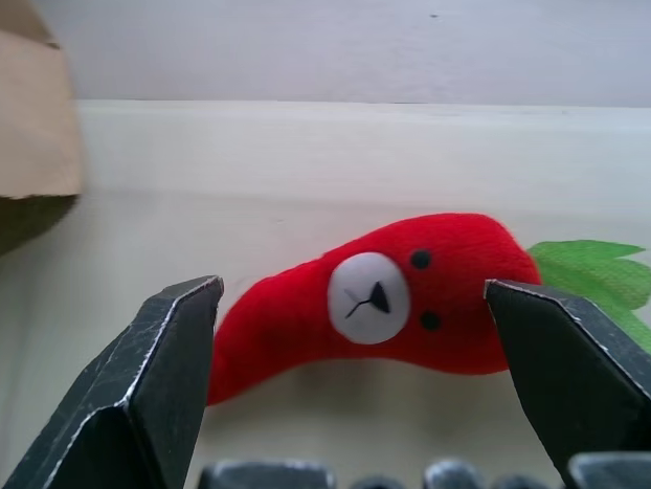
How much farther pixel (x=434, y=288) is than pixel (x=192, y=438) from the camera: 0.04 m.
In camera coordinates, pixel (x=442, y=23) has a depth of 0.22 m.
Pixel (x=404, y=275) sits 0.12 m from the camera.
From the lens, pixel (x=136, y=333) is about 0.07 m away.
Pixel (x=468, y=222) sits 0.12 m from the camera.
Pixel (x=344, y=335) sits 0.12 m from the camera.
